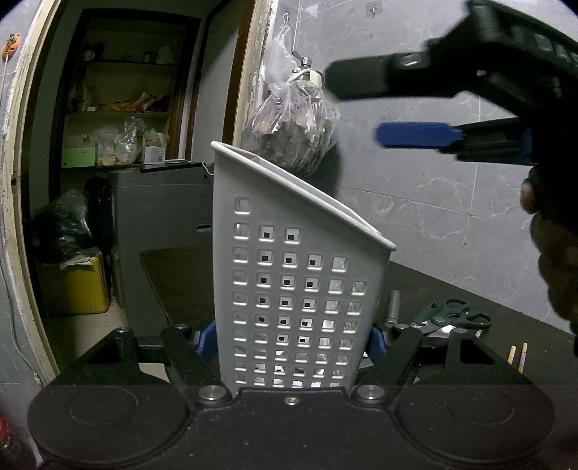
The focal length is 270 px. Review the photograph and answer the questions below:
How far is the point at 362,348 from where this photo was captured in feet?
0.375

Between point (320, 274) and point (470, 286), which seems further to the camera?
point (470, 286)

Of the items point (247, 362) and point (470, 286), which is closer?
point (247, 362)

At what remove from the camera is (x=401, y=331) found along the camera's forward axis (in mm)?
103

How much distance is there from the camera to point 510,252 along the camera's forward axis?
0.376m

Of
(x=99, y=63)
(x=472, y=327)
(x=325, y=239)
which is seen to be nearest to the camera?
(x=325, y=239)

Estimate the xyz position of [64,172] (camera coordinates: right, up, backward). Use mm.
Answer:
(-1465, 499, -1234)

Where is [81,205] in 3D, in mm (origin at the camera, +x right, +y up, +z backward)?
(-1269, 269, -1262)

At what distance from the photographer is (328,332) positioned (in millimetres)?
113

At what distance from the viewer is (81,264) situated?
117.8 cm

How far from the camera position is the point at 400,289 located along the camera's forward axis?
43.2 cm

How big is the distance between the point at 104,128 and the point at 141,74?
46.2 centimetres

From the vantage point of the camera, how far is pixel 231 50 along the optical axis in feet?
3.879

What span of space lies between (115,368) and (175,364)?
0.065 ft

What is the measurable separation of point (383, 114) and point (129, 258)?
1053 millimetres

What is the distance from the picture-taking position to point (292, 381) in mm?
121

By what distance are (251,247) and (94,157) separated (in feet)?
6.078

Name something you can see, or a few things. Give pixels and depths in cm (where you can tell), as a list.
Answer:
- dark matte bench (505, 311): 36.1 cm
- white plastic basket (300, 289): 10.7 cm
- crinkly clear plastic bag (293, 134)
- short metal cylinder (392, 307)
